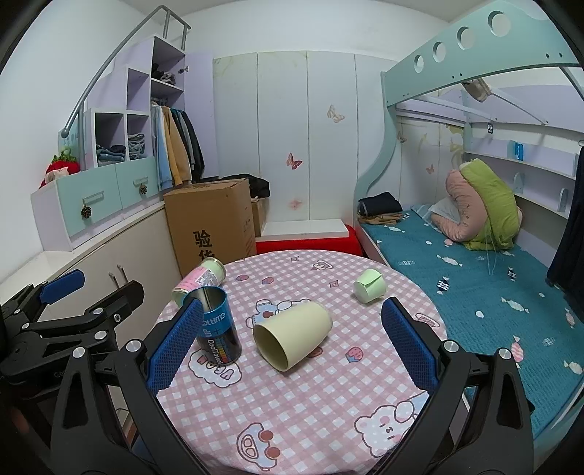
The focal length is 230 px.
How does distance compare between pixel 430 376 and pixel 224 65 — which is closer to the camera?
pixel 430 376

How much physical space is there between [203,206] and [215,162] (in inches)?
28.68

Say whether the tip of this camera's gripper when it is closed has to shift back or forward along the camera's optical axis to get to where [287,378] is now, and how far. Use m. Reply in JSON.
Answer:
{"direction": "forward", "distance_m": 0.144}

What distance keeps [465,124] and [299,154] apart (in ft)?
5.476

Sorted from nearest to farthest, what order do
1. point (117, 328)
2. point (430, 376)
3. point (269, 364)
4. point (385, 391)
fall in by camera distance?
point (430, 376) < point (385, 391) < point (269, 364) < point (117, 328)

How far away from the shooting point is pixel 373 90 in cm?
148.0

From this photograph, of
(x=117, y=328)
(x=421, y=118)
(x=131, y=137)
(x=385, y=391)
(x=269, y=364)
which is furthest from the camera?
(x=421, y=118)

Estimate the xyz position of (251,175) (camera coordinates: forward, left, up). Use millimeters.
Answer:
(1735, 330, 473)

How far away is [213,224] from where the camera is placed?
115.8 cm

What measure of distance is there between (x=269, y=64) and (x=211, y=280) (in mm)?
1762

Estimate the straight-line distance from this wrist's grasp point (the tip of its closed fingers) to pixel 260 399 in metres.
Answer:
0.219

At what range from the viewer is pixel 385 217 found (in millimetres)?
1574

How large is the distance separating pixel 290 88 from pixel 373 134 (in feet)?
2.527

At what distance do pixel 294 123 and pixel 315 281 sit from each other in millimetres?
1482

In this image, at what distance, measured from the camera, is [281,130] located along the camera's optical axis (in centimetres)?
164.1

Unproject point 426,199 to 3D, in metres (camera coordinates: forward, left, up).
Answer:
(1.805, -1.251, 0.329)

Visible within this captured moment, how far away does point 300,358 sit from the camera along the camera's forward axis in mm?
274

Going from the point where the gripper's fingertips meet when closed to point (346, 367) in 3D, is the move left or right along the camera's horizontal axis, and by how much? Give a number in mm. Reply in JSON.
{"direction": "right", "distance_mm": 78}

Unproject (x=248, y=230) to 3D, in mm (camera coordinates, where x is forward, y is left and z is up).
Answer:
(1348, 268, 26)

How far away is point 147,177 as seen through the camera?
1.088 meters

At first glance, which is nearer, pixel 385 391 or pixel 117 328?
pixel 385 391

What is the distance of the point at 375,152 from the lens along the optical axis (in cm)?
168.5

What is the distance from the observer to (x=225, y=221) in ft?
3.778

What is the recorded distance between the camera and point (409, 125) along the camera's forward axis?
1.561 meters

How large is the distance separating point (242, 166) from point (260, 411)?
1756mm

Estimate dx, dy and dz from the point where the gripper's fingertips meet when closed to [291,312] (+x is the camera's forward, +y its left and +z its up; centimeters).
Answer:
(18.3, 0.3, -7.6)

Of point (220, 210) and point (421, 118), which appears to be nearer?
point (220, 210)
